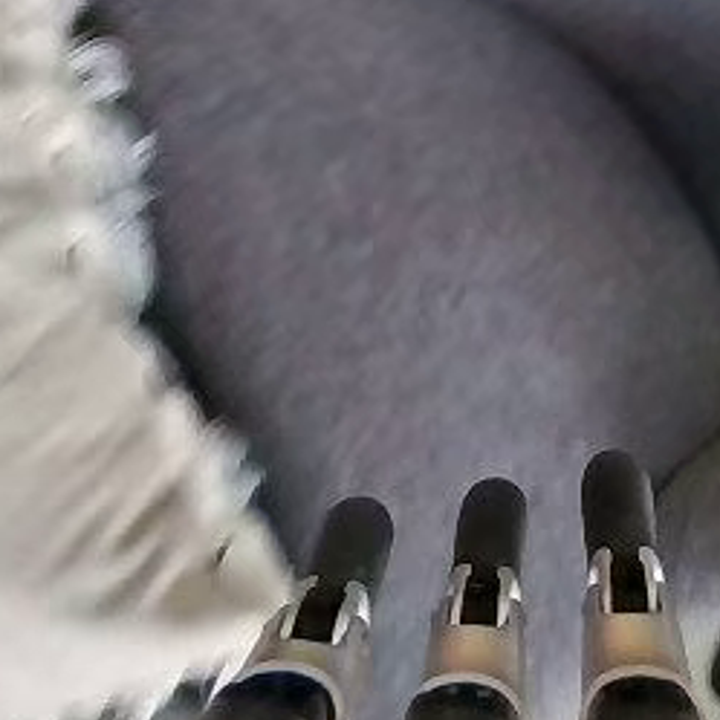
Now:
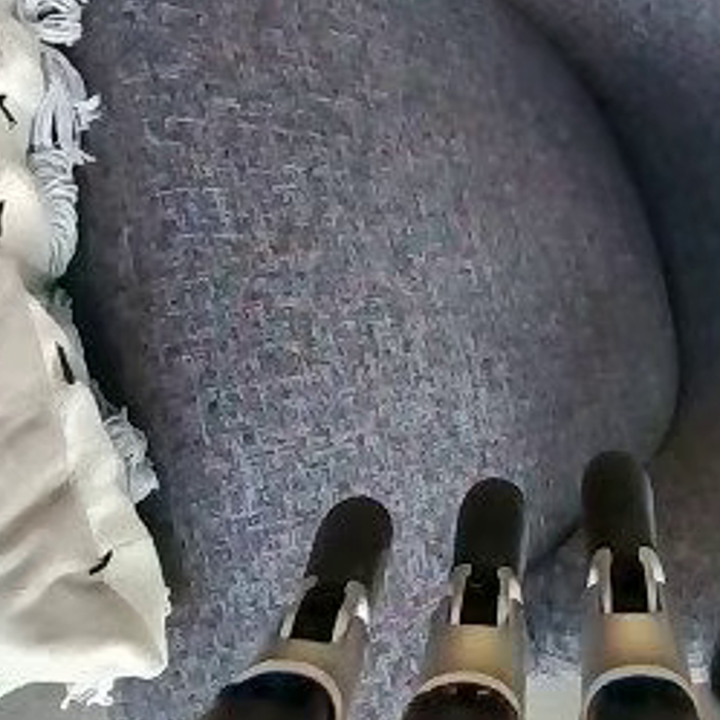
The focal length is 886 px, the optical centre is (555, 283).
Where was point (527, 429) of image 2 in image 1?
[602, 388]
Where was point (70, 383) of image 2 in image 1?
[164, 395]
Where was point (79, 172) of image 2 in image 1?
[151, 207]
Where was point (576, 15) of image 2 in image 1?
[575, 6]
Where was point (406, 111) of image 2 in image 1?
[427, 113]
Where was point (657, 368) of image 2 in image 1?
out of view
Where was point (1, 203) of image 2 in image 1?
[73, 246]
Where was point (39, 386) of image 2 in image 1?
[136, 398]
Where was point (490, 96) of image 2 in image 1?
[505, 91]
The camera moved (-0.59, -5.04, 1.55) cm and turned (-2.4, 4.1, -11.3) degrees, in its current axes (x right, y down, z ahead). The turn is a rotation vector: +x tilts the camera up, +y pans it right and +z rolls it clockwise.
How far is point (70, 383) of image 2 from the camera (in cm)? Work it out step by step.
In image 1: (164, 395)
Lens distortion: small
Without the rotation = (164, 395) rotated by (2.4, -4.1, 11.3) degrees = (76, 273)
Parallax in y = 273 − 383 = -110 px
Pixels from centre = 273 − 283 = -10 px
Depth = (focal length × move down − pixels from centre × move ahead) / parallax = (886 × (-5.04) − (-10) × 1.55) / (-110) = (-4465.44 − (-15.5)) / (-110) = -4449.94 / (-110) = 40.5 cm
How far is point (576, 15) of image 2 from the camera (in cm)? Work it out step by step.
In image 1: (575, 6)
Lens distortion: small
Without the rotation = (575, 6) rotated by (2.4, -4.1, 11.3) degrees = (570, -32)
Parallax in y = -32 − 15 = -47 px
Pixels from centre = -32 − 283 = -315 px
Depth = (focal length × move down − pixels from centre × move ahead) / parallax = (886 × (-5.04) − (-315) × 1.55) / (-47) = (-4465.44 − (-488.25)) / (-47) = -3977.19 / (-47) = 84.6 cm
